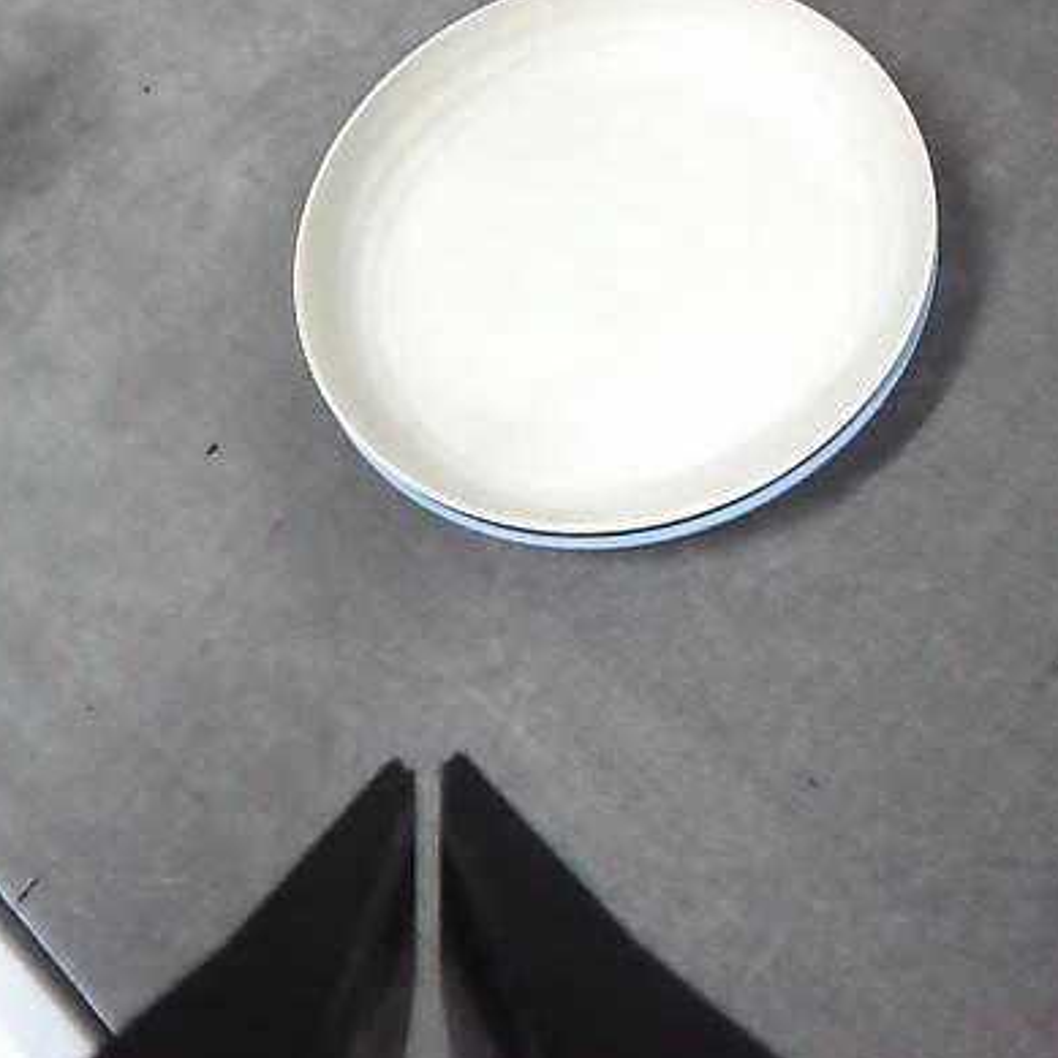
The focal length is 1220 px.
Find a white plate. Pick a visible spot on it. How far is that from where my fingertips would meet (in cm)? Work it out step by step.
Where the fingertips would meet: at (431, 799), depth: about 12.3 cm
White plate: at (621, 235), depth: about 41.9 cm
Ahead = object depth - fingertip depth = 41.9 - 12.3 = 29.6 cm
Right of the fingertips: about 6.7 cm
Down from the fingertips: about -12.2 cm
Distance = sqrt(ahead^2 + right^2 + down^2) = sqrt(29.6^2 + 6.7^2 + (-12.2)^2) = 32.7 cm
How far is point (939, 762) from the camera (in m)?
0.33
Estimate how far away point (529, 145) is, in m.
0.44
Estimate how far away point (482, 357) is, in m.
0.41
